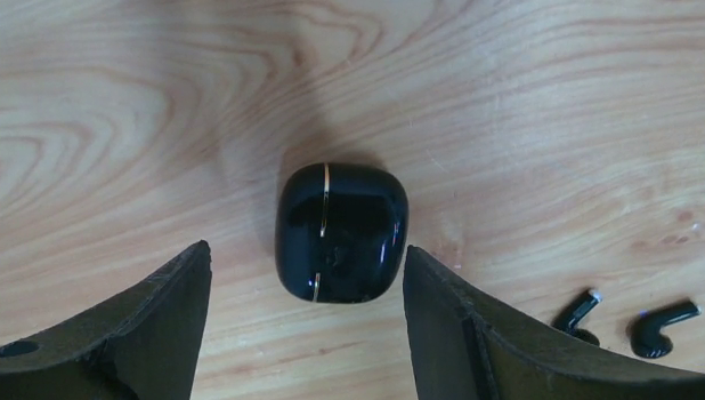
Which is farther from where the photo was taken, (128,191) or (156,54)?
(128,191)

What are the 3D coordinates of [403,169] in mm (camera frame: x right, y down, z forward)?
(18, -11, 178)

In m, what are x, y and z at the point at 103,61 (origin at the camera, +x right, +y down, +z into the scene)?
(-0.079, -0.044, 0.149)

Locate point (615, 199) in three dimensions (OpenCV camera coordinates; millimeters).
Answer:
(98, 0, 192)

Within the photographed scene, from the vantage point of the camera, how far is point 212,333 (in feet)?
0.685

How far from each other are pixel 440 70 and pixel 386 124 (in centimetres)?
2.5

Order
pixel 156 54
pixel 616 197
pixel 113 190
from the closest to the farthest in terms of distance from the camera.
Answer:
pixel 156 54 → pixel 113 190 → pixel 616 197

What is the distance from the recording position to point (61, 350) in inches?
2.75

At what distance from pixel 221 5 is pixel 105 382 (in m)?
0.114

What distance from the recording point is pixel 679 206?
19.7 cm

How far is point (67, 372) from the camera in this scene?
0.058 metres

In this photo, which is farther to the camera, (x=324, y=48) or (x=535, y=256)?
(x=535, y=256)

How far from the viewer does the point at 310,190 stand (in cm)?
15.7

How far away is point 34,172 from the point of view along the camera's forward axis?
16.5 cm

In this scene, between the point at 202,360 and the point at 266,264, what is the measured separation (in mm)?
62

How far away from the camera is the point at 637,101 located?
0.173 m

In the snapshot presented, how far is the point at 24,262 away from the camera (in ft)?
0.599

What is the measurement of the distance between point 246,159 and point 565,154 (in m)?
0.112

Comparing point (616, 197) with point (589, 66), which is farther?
point (616, 197)

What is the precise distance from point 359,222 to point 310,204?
17 millimetres

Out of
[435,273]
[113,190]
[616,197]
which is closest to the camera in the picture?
[435,273]

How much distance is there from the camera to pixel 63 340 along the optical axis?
0.244 ft

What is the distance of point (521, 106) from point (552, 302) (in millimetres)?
92
